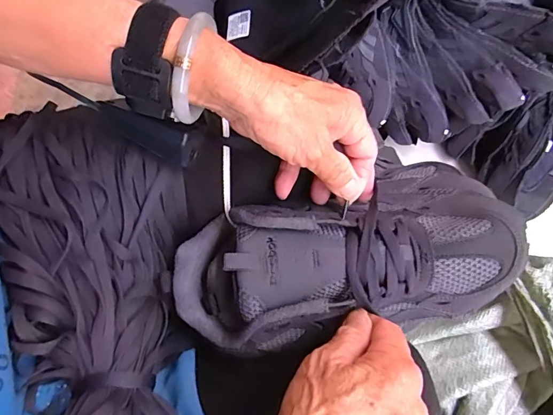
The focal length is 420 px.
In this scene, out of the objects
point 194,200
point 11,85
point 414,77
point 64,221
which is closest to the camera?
point 64,221

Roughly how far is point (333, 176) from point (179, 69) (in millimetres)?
116

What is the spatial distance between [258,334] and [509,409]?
46.5 centimetres

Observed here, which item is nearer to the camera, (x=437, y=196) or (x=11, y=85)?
(x=437, y=196)

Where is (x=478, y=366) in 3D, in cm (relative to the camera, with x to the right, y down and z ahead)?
(28.2, 22.2, 58.2)

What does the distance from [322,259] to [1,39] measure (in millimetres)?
233

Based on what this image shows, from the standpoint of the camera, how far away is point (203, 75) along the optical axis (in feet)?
0.784

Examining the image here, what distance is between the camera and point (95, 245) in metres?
0.287

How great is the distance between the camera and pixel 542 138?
2.242ft

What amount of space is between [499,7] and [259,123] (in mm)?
538

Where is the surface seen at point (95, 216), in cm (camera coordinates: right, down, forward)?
(-12.8, 0.7, 29.6)

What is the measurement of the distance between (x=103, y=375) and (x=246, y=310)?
0.321 ft

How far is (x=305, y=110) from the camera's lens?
24.7 centimetres

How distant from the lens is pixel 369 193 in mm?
323

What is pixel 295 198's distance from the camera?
319 mm

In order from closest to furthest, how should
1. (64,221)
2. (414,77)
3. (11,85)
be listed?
1. (64,221)
2. (414,77)
3. (11,85)

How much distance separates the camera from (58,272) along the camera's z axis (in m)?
0.280

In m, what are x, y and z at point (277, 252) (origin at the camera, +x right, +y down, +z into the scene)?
(0.000, 0.030, 0.278)

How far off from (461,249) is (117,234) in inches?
9.37

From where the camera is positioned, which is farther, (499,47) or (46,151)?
(499,47)

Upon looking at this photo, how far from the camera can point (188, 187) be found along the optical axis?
1.069 ft

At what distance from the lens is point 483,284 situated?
286 millimetres
